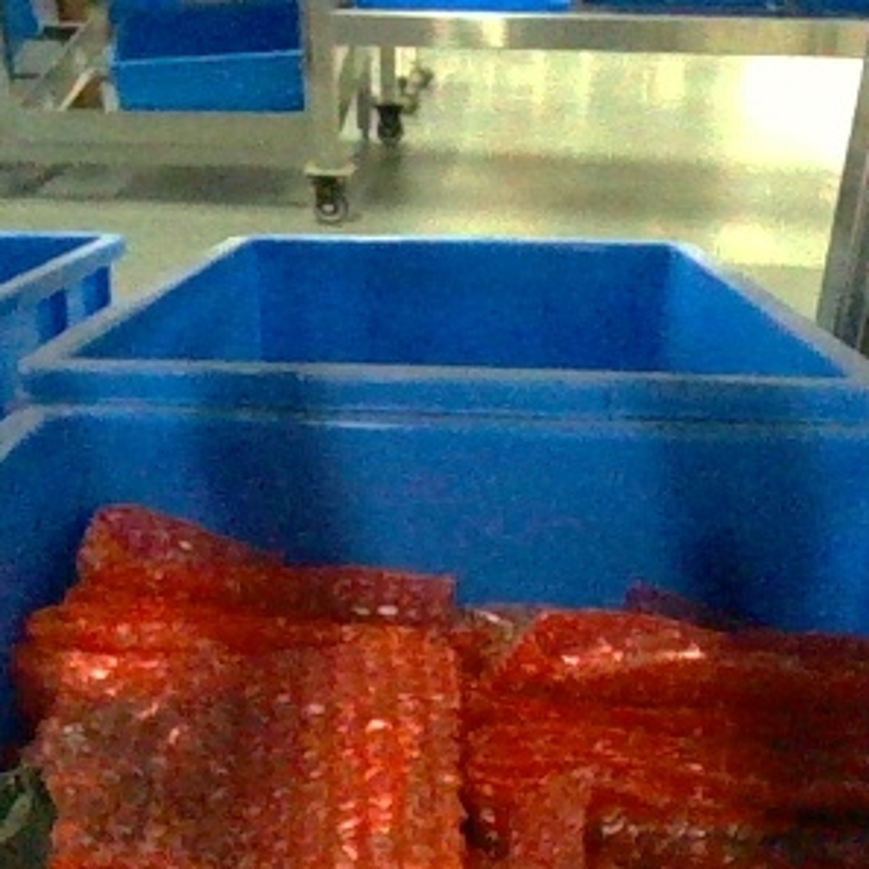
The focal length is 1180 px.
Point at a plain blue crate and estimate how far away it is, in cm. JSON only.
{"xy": [618, 332], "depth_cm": 91.8}
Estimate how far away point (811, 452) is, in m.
0.465
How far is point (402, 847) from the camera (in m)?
0.320
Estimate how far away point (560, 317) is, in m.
0.917
